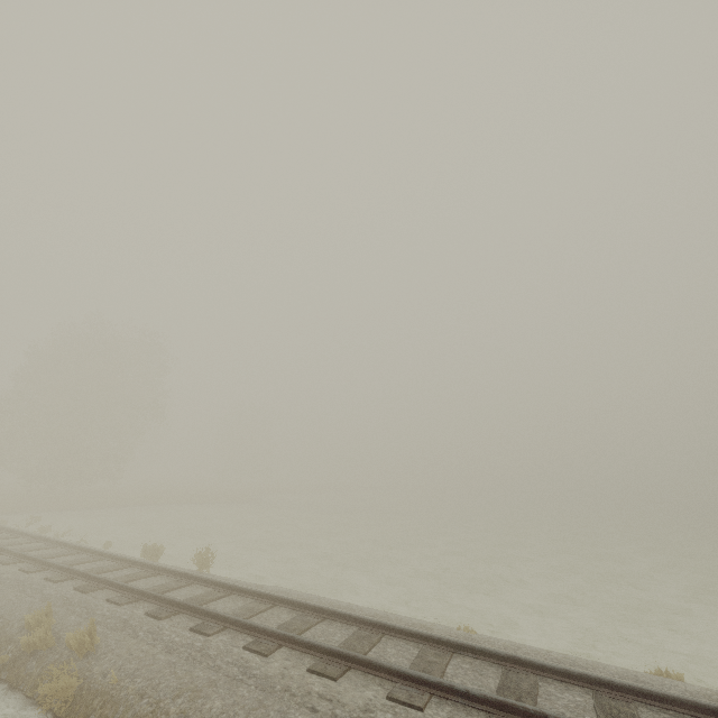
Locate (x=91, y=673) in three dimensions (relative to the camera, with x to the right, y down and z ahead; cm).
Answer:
(-454, 534, 609)

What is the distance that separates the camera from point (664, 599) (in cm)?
1500

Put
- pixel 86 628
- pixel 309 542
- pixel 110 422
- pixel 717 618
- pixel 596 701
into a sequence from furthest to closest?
1. pixel 110 422
2. pixel 309 542
3. pixel 717 618
4. pixel 86 628
5. pixel 596 701

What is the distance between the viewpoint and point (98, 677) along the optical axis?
6000 mm

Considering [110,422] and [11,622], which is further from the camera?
[110,422]

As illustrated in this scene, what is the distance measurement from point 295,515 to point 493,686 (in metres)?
28.1

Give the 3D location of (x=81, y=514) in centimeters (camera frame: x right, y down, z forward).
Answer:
(-1982, 1109, 2562)

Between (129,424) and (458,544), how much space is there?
31740 millimetres

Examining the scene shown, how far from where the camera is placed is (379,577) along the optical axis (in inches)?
634

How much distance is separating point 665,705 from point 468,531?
25037mm

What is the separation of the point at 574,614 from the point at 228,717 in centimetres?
1303

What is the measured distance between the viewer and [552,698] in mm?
5598

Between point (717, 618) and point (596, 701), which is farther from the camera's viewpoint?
point (717, 618)

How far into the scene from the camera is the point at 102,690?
575 centimetres

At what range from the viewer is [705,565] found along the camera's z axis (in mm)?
21250

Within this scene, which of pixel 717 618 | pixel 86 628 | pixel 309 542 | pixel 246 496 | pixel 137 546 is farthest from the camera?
pixel 246 496

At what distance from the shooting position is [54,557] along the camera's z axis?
460 inches

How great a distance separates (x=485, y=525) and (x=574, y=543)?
24.7ft

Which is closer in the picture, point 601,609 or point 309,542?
point 601,609

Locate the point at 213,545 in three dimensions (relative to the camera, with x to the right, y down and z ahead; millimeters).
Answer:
(-8189, 10528, 20234)

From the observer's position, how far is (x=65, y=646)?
677cm
